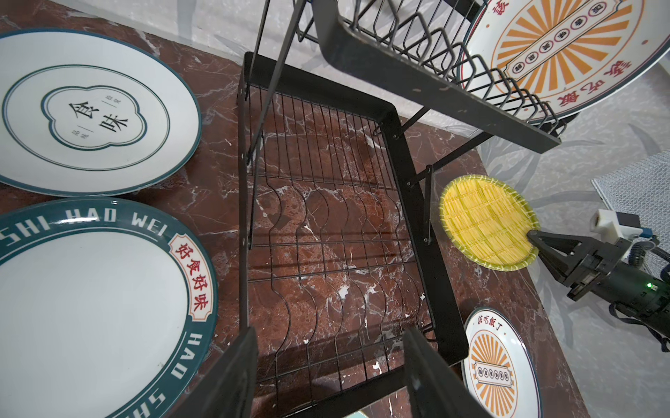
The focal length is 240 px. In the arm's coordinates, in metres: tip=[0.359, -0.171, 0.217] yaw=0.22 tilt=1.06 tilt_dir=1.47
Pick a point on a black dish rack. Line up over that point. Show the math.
Black dish rack: at (322, 145)
Going straight down, the gripper lands at: (241, 343)
Offset right in the image ≈ 0.085 m
Offset up in the image ≈ 0.293 m
Image right, in the arm's axes = (cos(yaw), sin(yaw)) = (cos(0.22), sin(0.22)) = (0.976, 0.218)
Image up, in the arm's axes = (-sin(yaw), cos(yaw)) = (-0.218, 0.976)
Move = offset right × image right + offset up × image up = 0.085 × (0.976, 0.218) + 0.293 × (-0.218, 0.976) = (0.019, 0.304) m
New position = tip + move = (0.359, -0.171) + (0.019, 0.304) = (0.378, 0.133) m
Length of the move = √(0.019² + 0.304²) = 0.305 m
Lined up before moving (within 0.02 m)? 0.305 ≥ 0.02, so no
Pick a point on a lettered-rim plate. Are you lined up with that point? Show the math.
Lettered-rim plate: at (110, 215)
Going straight down, the gripper lands at: (241, 343)
Offset right in the image ≈ -0.143 m
Offset up in the image ≈ 0.102 m
Image right, in the arm's axes = (cos(yaw), sin(yaw)) = (cos(0.22), sin(0.22)) = (0.976, 0.218)
Image up, in the arm's axes = (-sin(yaw), cos(yaw)) = (-0.218, 0.976)
Move = offset right × image right + offset up × image up = -0.143 × (0.976, 0.218) + 0.102 × (-0.218, 0.976) = (-0.162, 0.068) m
New position = tip + move = (0.359, -0.171) + (-0.162, 0.068) = (0.197, -0.103) m
Length of the move = √((-0.162)² + 0.068²) = 0.176 m
Lined up (within 0.02 m)? 0.176 ≥ 0.02, so no
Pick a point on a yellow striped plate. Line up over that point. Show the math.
Yellow striped plate: at (487, 216)
Going straight down, the gripper lands at: (241, 343)
Offset right in the image ≈ 0.387 m
Offset up in the image ≈ 0.194 m
Image right, in the arm's axes = (cos(yaw), sin(yaw)) = (cos(0.22), sin(0.22)) = (0.976, 0.218)
Image up, in the arm's axes = (-sin(yaw), cos(yaw)) = (-0.218, 0.976)
Move = offset right × image right + offset up × image up = 0.387 × (0.976, 0.218) + 0.194 × (-0.218, 0.976) = (0.335, 0.274) m
New position = tip + move = (0.359, -0.171) + (0.335, 0.274) = (0.694, 0.103) m
Length of the move = √(0.335² + 0.274²) = 0.433 m
Lined up before moving (within 0.02 m)? 0.433 ≥ 0.02, so no
